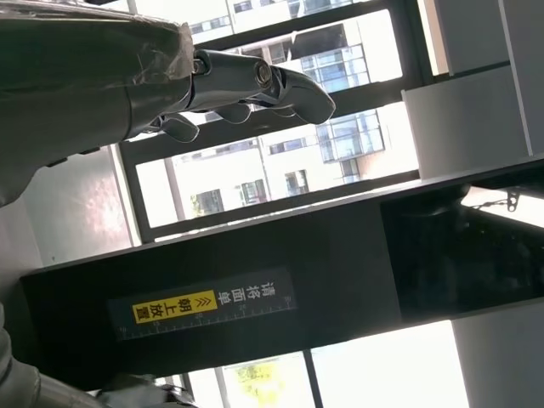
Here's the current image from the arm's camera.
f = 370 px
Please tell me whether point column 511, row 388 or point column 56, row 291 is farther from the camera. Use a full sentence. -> Of the two, point column 511, row 388 and point column 56, row 291, the farther is point column 511, row 388.
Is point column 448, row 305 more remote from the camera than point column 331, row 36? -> No
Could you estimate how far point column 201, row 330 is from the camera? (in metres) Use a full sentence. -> Point column 201, row 330 sits 0.35 m from the camera.
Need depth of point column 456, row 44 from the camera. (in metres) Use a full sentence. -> In this image, the depth of point column 456, row 44 is roughly 1.85 m.
